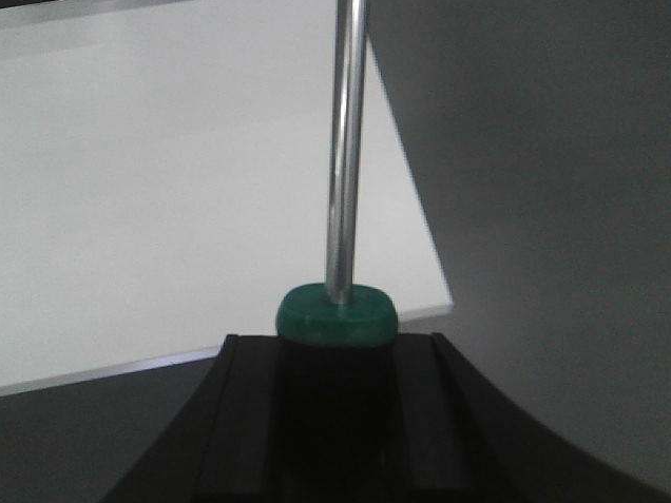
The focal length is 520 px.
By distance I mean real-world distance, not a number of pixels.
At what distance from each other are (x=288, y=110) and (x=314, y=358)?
0.634 m

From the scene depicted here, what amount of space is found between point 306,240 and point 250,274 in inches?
2.79

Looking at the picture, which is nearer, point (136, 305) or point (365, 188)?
point (136, 305)

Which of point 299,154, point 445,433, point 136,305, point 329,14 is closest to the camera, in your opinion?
point 445,433

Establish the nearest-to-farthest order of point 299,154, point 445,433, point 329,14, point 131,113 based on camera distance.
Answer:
point 445,433, point 299,154, point 131,113, point 329,14

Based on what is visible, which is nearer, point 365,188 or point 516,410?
point 516,410

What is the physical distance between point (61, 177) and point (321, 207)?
326mm

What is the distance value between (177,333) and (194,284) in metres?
0.056

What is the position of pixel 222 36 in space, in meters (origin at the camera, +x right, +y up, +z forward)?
(-0.174, 0.330, 0.795)

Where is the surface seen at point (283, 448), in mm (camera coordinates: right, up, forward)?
(-10, -36, 98)

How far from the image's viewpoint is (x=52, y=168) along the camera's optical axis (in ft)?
2.147

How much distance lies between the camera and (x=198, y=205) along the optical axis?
2.002 feet

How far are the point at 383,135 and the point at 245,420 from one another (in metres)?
0.607

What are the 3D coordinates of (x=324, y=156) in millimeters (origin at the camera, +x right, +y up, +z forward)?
(-14, 114, 625)

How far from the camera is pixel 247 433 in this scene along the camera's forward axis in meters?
0.084

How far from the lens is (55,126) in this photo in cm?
70.0

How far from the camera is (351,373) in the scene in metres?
0.101

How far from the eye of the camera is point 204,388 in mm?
96

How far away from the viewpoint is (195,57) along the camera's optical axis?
770 mm

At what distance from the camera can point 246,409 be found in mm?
90

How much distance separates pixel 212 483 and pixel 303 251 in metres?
0.492

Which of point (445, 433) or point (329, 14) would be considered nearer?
point (445, 433)

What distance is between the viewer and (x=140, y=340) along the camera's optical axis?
0.514 meters
